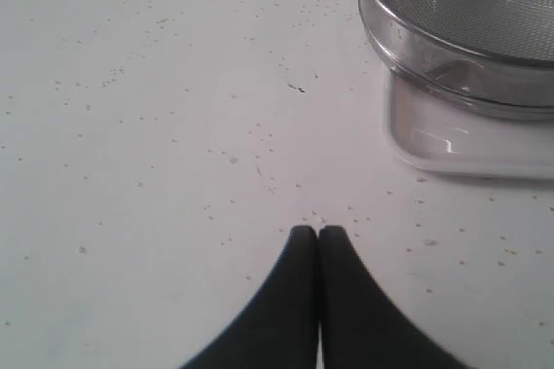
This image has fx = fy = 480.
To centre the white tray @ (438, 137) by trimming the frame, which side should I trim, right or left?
Left.
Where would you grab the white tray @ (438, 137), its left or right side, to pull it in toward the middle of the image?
Left.
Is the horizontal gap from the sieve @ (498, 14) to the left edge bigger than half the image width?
Yes.
